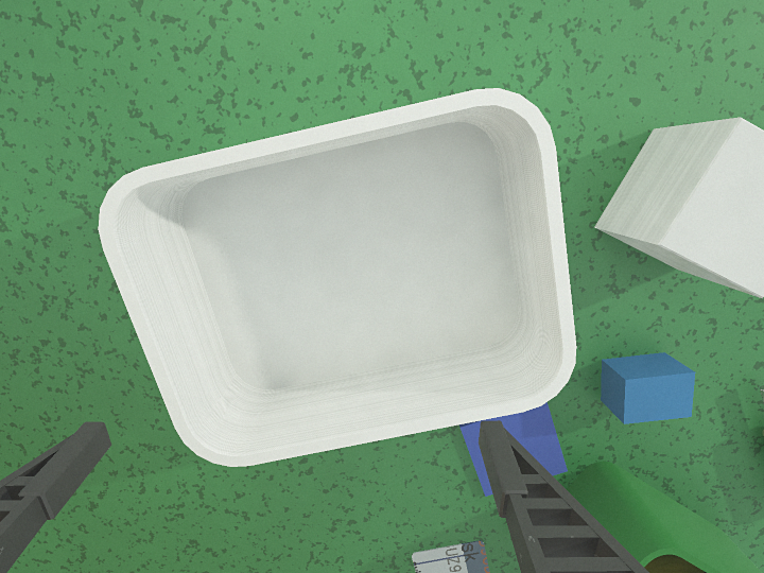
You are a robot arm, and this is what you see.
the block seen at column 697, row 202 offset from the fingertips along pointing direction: 10.0 cm.
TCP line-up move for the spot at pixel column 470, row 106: Right: 5.8 cm, then up: 7.7 cm.
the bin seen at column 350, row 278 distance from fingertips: 15.0 cm.
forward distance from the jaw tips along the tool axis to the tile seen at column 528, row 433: 13.5 cm.
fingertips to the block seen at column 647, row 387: 22.6 cm.
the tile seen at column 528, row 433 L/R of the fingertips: Right.
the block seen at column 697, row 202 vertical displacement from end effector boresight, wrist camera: Up: 3.9 cm.
